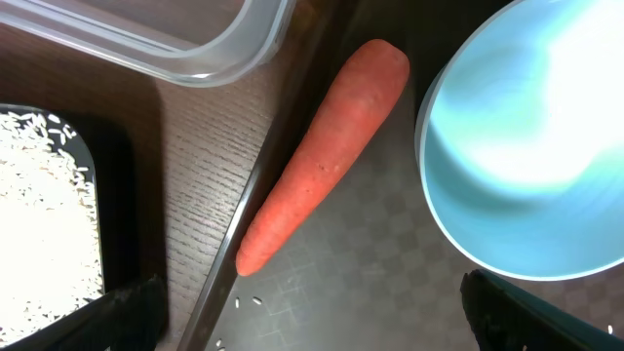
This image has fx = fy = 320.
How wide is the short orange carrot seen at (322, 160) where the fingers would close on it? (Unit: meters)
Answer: ~0.025 meters.
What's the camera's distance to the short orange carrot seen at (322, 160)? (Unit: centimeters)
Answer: ~14.6 centimeters.
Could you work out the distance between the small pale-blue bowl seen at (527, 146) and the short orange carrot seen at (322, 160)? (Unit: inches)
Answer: ~4.5 inches.
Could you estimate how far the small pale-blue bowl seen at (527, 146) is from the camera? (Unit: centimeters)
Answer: ~16.9 centimeters.
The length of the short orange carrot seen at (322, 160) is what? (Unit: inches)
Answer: ~5.3 inches.
